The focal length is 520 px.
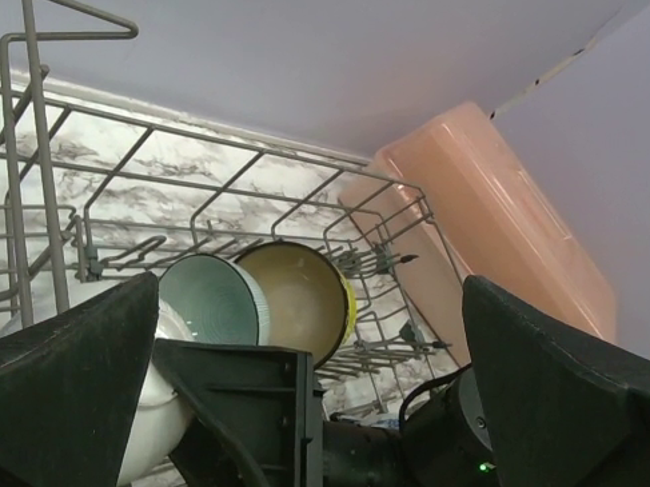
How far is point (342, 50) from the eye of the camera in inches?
26.95

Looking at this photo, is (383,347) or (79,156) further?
(383,347)

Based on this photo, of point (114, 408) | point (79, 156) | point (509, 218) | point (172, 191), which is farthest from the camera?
point (509, 218)

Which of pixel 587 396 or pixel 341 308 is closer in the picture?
pixel 587 396

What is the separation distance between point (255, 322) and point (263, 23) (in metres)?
0.373

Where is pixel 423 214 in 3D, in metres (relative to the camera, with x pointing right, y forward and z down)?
(0.138, 0.732, -0.041)

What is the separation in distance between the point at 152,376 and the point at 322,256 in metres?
0.236

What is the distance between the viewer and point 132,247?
0.526m

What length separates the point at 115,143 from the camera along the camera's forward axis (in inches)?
22.69

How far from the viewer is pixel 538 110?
0.928m

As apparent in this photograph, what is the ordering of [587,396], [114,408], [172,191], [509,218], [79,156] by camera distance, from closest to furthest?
1. [587,396]
2. [114,408]
3. [79,156]
4. [172,191]
5. [509,218]

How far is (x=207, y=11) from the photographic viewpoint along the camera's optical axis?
0.557 meters

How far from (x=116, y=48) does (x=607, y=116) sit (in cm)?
75.7

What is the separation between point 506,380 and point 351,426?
0.234 meters

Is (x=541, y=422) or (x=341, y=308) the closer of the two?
(x=541, y=422)

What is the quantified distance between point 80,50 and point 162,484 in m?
0.436

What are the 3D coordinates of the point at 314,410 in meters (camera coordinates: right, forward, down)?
(-0.006, 0.295, 0.093)

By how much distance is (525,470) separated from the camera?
0.335ft

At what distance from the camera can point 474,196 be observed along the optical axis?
700mm

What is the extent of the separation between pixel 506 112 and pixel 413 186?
388 mm

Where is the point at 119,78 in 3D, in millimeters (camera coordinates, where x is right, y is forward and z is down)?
(-238, 598, -192)

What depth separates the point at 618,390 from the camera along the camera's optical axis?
0.069 m

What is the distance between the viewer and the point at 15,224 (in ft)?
0.804
